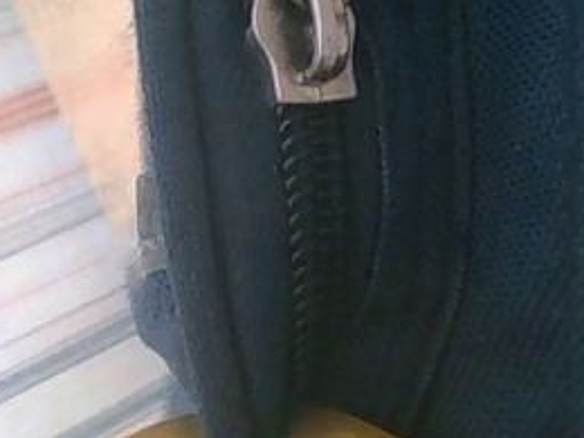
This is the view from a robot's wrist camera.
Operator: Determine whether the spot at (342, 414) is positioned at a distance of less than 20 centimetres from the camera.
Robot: Yes
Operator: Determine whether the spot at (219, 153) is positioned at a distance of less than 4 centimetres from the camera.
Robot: No
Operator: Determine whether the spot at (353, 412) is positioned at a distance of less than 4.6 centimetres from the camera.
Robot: No
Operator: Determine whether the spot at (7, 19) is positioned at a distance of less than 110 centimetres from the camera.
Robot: Yes
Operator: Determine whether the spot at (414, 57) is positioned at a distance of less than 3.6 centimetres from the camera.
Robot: No
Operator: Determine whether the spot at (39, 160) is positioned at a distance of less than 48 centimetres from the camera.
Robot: No
